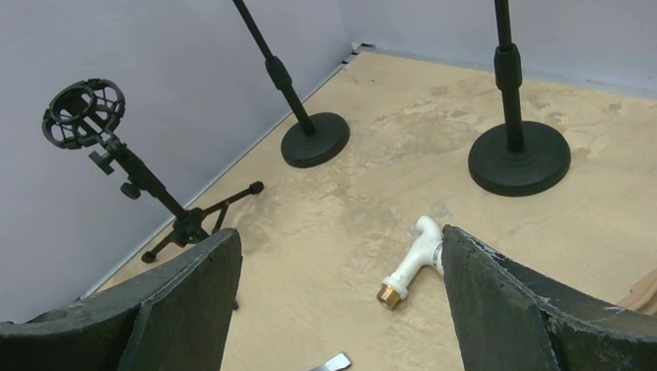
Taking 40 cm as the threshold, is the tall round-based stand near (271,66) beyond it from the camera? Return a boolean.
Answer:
True
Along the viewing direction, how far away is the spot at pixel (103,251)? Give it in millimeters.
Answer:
675 mm
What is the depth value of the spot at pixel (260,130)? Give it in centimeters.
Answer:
78.8 cm
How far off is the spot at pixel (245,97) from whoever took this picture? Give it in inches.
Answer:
29.5 in
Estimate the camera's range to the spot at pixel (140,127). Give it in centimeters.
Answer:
65.2 cm
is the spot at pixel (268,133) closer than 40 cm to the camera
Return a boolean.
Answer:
False
